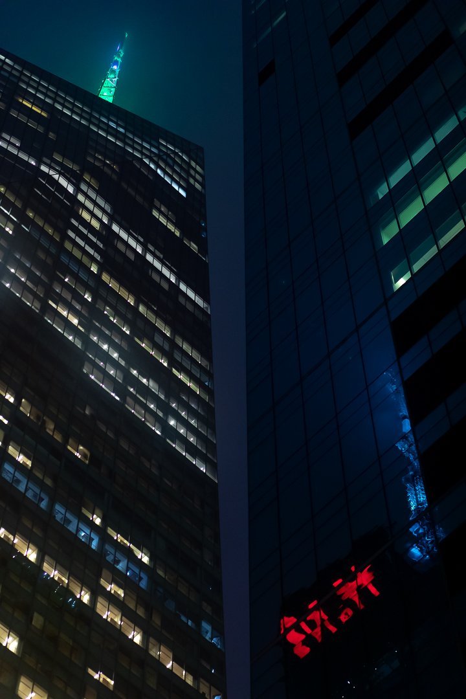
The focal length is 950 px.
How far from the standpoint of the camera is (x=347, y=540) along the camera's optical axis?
3956cm

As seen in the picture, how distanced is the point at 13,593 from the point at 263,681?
4430cm

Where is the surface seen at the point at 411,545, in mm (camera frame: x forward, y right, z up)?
(35781, 6718, -7374)

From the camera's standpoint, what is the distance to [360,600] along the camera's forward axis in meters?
36.2

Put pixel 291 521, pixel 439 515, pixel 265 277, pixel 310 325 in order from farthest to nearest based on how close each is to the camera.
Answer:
pixel 265 277, pixel 310 325, pixel 291 521, pixel 439 515

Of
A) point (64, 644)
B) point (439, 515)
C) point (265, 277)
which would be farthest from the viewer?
point (64, 644)

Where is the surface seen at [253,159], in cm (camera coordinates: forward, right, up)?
(7912, 169, 1577)

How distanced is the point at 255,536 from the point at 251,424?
905cm

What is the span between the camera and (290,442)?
48219 millimetres

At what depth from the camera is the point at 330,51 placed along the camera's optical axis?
78.5 meters

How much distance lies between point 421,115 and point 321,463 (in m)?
25.0

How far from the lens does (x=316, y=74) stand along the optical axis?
77.9m

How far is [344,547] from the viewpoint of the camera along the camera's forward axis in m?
39.5

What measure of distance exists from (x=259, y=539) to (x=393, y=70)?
1440 inches

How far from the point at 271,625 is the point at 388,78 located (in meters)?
40.9

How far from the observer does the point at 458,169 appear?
1983 inches

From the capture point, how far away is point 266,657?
1532 inches

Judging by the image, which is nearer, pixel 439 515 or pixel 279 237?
pixel 439 515

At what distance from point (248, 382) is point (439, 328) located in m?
15.9

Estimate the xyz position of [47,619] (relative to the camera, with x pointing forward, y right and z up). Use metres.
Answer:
(78.56, -15.28, -22.27)

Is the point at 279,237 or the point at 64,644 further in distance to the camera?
the point at 64,644

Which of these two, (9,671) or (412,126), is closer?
(412,126)

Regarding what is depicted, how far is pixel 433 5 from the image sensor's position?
67.2m
